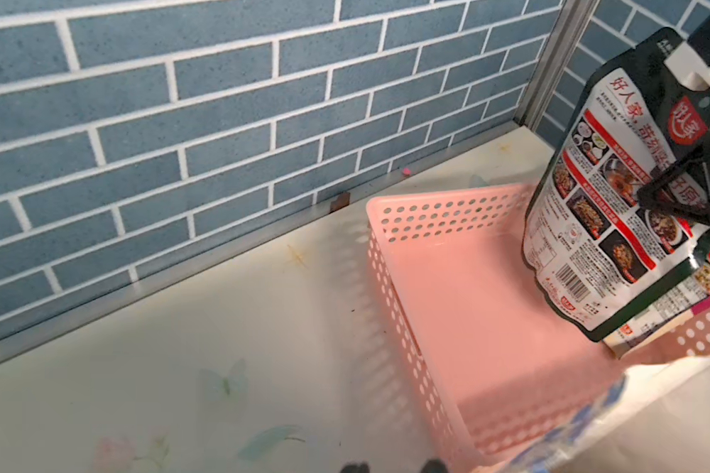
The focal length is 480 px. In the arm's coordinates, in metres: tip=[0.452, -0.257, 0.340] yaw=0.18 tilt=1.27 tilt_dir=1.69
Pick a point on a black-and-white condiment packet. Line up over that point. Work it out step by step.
Black-and-white condiment packet: at (598, 199)
Where the gripper would land: below the image
Gap right in the image ≈ 0.219 m
Gap up in the image ≈ 0.272 m
Image right, in the arm's axes = (cos(yaw), sin(yaw)) = (cos(0.18), sin(0.18)) = (0.984, 0.179)
Image up, in the arm's axes = (-sin(yaw), cos(yaw)) = (-0.179, 0.984)
Move = gap right × image right + gap up × image up = 0.219 × (0.984, 0.179) + 0.272 × (-0.179, 0.984) = (0.167, 0.307) m
Goal = tip + move = (0.452, -0.257) + (0.167, 0.307) = (0.619, 0.050) m
Distance to move = √(0.167² + 0.307²) = 0.349 m
Lined up before moving (within 0.02 m)? 0.349 ≥ 0.02, so no
